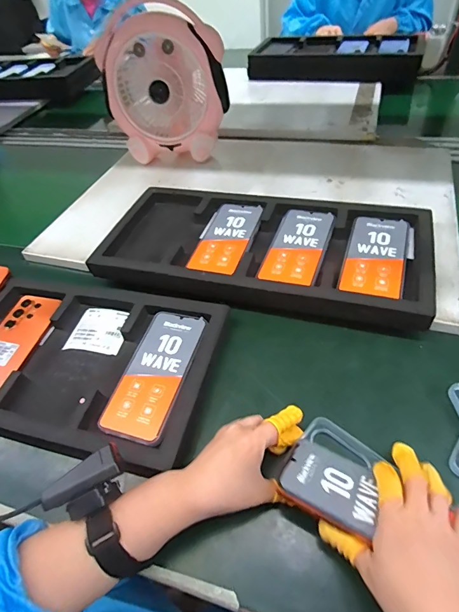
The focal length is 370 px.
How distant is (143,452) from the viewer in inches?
15.42

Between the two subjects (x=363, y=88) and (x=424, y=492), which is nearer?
(x=424, y=492)

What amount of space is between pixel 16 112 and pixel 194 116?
74.7 cm

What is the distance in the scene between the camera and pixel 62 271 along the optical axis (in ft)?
2.04

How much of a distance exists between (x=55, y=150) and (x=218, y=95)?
0.62 m

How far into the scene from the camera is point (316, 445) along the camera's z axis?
38.0cm

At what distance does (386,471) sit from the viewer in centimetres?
33.1

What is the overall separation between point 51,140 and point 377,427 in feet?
3.79

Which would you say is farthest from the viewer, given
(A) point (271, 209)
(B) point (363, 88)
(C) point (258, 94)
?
(C) point (258, 94)

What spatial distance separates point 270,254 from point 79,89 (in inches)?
45.66

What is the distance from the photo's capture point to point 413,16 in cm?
132.1

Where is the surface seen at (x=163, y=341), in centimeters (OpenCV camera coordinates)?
(-8.7, 4.6, 48.4)

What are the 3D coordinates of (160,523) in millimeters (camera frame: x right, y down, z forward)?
(-60, 189, 320)

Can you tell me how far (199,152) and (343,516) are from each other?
27.92 inches

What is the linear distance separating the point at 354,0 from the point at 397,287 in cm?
138.6

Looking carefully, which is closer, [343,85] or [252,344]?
[252,344]

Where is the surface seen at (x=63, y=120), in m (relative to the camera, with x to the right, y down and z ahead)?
(-0.578, -0.645, 1.284)

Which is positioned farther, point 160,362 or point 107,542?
point 160,362

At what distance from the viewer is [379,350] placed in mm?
457

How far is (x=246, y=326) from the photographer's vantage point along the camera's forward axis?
0.49 m

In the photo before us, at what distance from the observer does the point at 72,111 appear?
4.227 feet

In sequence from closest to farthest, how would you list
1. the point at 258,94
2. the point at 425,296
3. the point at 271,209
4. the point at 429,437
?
the point at 429,437 < the point at 425,296 < the point at 271,209 < the point at 258,94

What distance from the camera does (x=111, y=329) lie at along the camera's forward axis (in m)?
0.52
